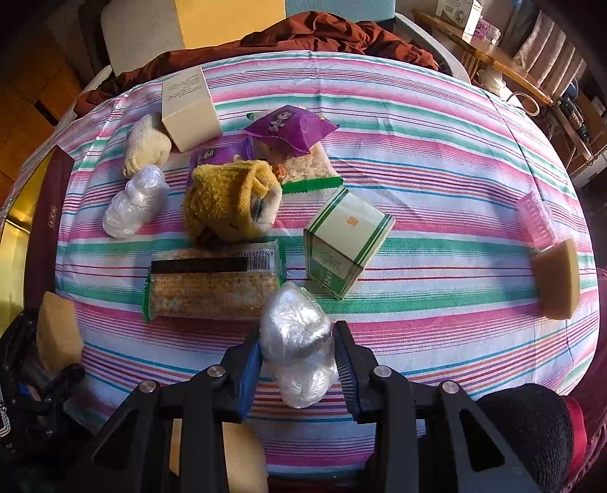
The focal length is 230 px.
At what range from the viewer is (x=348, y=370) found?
0.268 ft

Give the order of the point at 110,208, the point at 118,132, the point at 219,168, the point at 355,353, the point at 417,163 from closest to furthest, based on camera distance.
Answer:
the point at 355,353 → the point at 219,168 → the point at 110,208 → the point at 417,163 → the point at 118,132

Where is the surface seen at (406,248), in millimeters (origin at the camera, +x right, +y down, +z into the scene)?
(83, -12, 167)

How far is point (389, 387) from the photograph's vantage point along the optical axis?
0.067m

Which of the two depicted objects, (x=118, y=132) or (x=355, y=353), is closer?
(x=355, y=353)

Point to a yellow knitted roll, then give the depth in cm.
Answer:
(228, 205), 12.1 cm

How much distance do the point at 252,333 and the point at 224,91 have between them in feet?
0.958

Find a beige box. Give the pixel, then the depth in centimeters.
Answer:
[190, 110], 16.1 centimeters

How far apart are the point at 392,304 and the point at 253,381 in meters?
0.113

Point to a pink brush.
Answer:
(537, 220)

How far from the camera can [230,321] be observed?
6.12 inches

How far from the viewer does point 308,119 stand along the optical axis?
143 millimetres

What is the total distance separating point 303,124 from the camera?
0.139 m

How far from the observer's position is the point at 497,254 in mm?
162

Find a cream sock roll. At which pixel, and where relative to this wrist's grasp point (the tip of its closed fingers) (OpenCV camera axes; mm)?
[146, 146], offset (-142, -146, 33)

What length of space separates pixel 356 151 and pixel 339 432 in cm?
23.3

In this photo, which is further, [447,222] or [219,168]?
[447,222]

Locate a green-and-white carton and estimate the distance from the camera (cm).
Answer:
[345,247], 9.3 cm

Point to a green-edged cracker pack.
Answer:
(216, 288)

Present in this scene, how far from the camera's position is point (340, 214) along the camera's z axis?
97 mm

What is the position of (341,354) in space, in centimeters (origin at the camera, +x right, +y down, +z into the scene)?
(1.9, 3.9, 9.5)

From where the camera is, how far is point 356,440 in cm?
12.7

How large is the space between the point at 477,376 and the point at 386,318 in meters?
0.104
